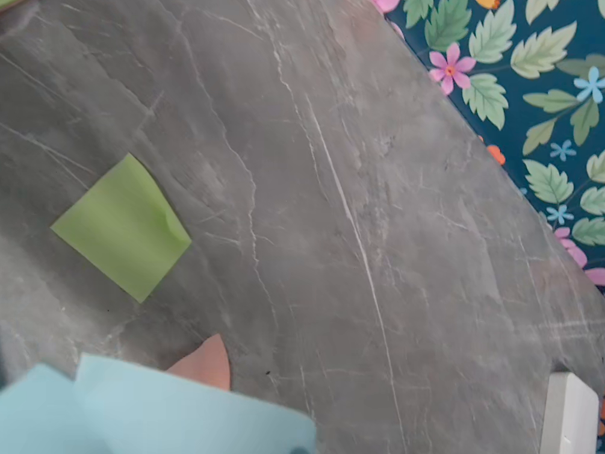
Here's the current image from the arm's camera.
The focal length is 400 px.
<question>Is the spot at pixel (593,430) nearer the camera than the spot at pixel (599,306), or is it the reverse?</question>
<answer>spot at pixel (593,430)</answer>
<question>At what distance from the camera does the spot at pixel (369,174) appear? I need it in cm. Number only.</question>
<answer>43.1</answer>
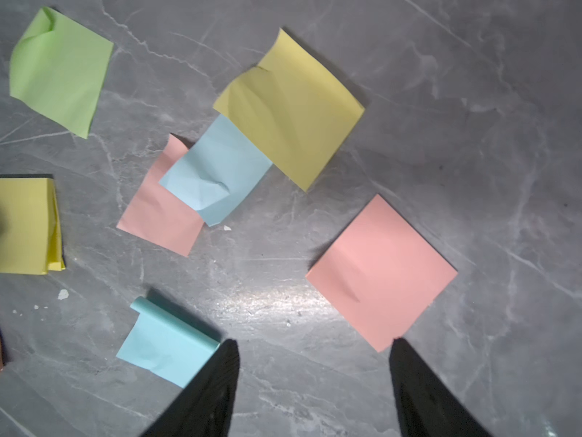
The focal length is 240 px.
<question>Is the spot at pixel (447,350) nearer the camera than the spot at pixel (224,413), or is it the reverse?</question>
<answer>spot at pixel (224,413)</answer>
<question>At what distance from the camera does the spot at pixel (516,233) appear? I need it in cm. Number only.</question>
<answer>15.3</answer>
